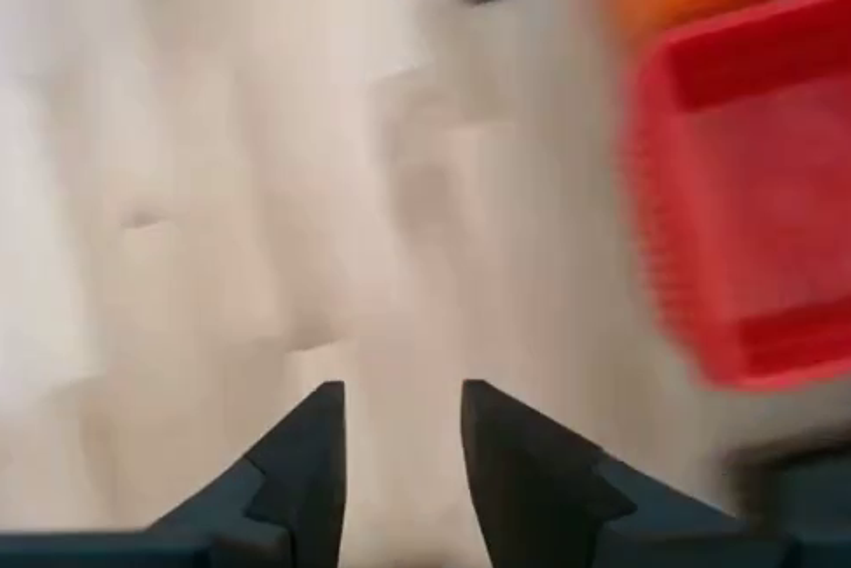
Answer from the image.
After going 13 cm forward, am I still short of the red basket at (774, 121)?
yes

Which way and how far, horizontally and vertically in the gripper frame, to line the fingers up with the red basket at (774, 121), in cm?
26.6 right and 4.6 up

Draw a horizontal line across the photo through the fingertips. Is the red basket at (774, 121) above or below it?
above

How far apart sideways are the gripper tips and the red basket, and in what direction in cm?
26.6 right

